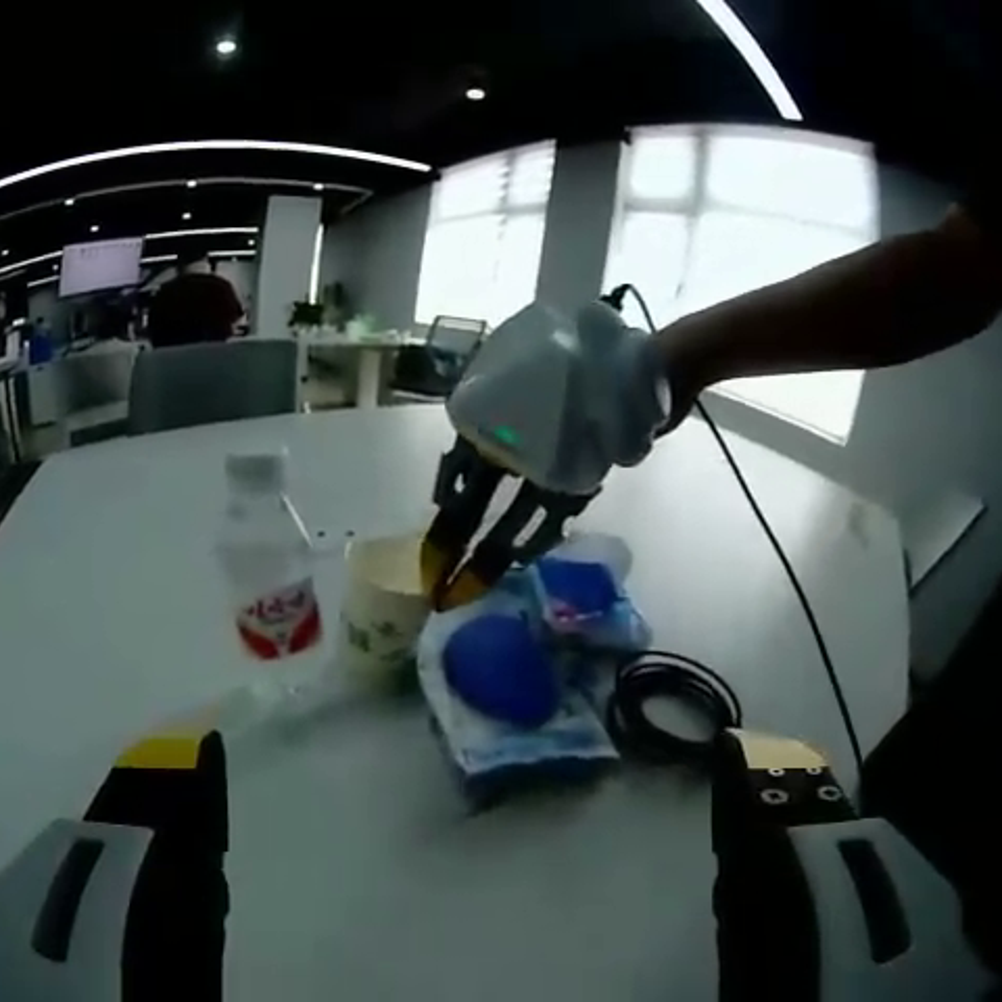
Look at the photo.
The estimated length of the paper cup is 0.105 m.
